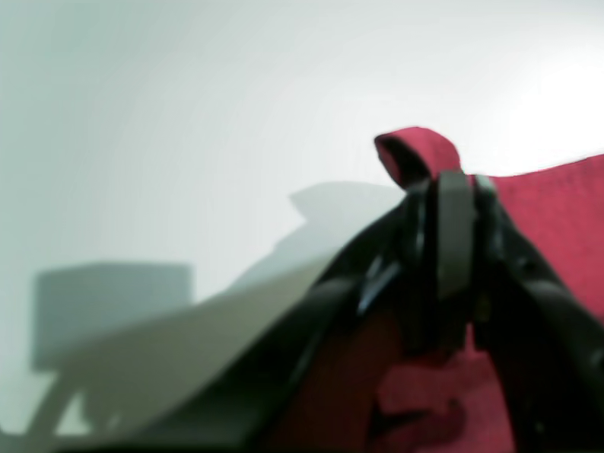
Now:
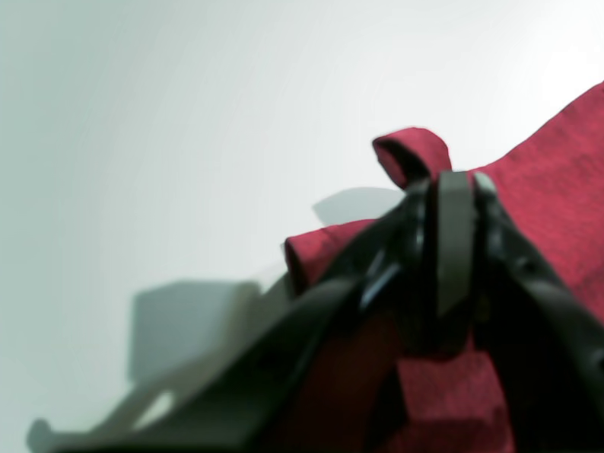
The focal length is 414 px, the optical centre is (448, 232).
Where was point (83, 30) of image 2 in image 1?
[85, 99]
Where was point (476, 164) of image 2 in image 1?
hidden
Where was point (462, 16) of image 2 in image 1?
[508, 126]
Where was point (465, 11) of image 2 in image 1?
[512, 121]
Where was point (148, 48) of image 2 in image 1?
[162, 130]
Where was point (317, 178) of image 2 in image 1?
hidden
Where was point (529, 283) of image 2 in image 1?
on the gripper
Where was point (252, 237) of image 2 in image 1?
hidden
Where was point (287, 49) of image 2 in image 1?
[323, 147]
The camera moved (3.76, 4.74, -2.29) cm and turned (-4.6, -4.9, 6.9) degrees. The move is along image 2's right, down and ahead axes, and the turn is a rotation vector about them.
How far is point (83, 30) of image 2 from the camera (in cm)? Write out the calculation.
Match in image 1: (85, 99)
Lens distortion: too large to triangulate
Estimated depth ~ 19.8 cm
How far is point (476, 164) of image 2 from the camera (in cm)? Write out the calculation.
Match in image 1: hidden, so can't triangulate
Estimated depth ~ 20.8 cm
